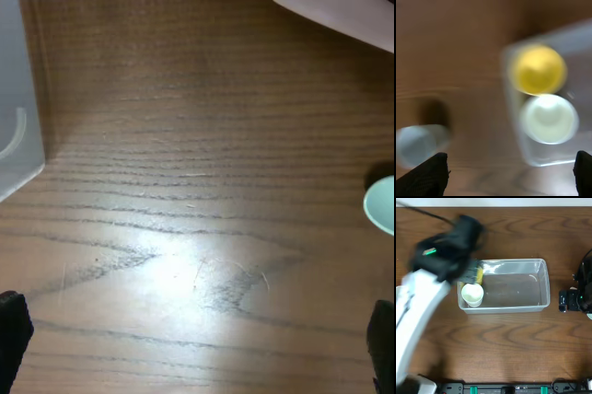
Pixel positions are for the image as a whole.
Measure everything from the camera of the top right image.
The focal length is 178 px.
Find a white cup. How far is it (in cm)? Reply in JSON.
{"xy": [549, 119], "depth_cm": 27.7}
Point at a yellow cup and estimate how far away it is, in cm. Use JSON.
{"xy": [539, 69], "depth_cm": 29.2}
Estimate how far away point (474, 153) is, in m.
0.39
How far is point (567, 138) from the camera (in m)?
0.27
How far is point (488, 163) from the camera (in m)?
0.39
